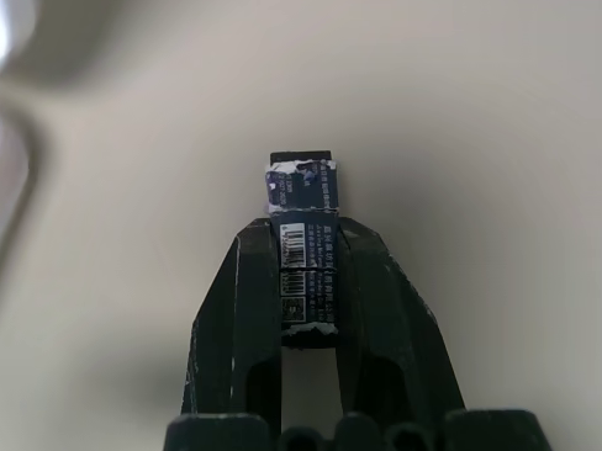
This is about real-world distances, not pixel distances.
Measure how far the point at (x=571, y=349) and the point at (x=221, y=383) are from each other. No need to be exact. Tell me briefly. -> Around 10cm.
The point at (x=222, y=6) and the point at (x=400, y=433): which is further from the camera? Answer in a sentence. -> It's the point at (x=222, y=6).
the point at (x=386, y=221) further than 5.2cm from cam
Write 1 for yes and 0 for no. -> 1
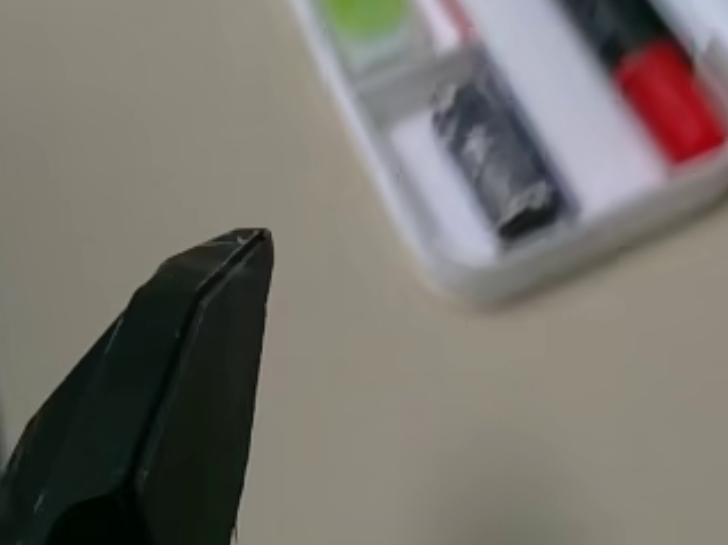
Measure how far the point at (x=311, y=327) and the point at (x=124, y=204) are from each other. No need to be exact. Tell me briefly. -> Around 6cm.
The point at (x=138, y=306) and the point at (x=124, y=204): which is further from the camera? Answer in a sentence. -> It's the point at (x=124, y=204).
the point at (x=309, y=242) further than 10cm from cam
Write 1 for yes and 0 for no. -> 1
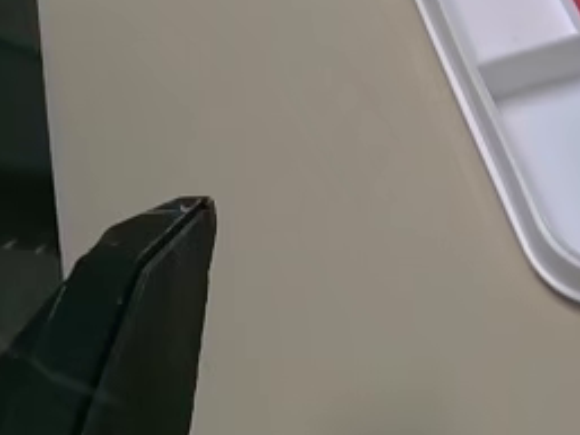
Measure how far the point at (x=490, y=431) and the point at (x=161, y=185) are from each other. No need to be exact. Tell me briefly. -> Around 10cm.
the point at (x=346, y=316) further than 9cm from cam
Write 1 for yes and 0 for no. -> 1
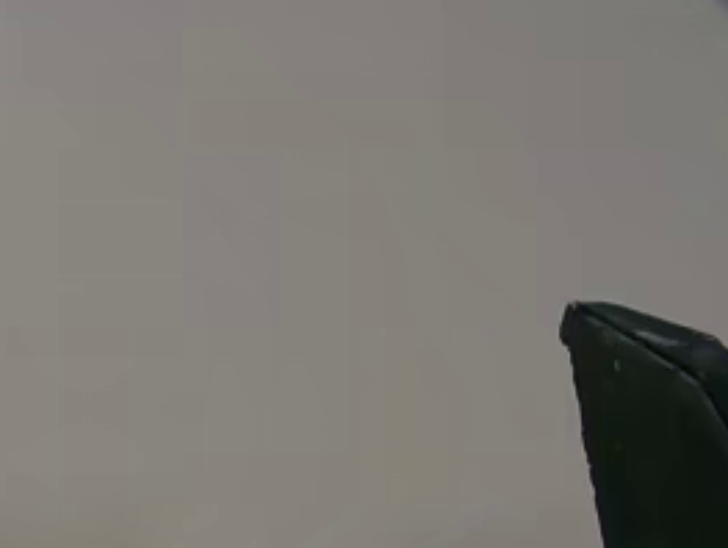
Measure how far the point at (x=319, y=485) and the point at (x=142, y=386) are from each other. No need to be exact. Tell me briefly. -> Around 4cm.
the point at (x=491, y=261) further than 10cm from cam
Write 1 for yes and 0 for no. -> 1
